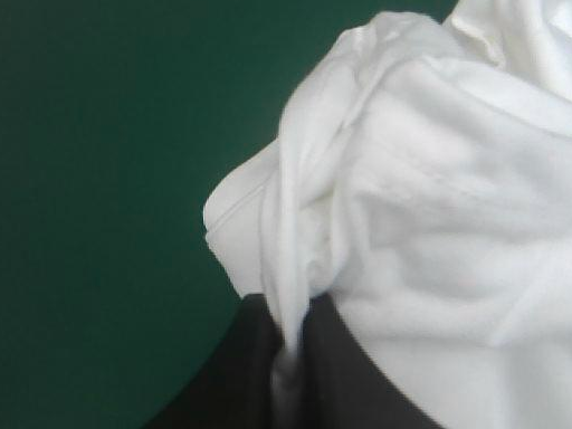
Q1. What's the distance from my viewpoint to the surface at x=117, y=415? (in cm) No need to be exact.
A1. 28 centimetres

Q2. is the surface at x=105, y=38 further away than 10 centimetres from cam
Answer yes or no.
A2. Yes

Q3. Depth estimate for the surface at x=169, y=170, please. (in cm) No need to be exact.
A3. 28 centimetres

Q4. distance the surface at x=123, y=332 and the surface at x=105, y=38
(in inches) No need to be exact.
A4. 7 inches

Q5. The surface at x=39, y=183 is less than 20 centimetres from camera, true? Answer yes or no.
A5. No

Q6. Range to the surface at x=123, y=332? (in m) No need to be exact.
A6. 0.28 metres

